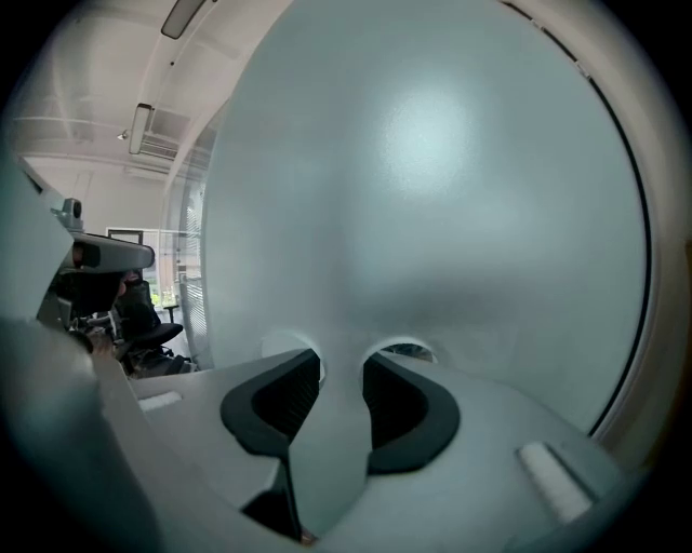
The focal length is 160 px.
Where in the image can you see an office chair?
(148,322)

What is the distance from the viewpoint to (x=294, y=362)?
0.078 metres

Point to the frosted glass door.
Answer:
(433,193)
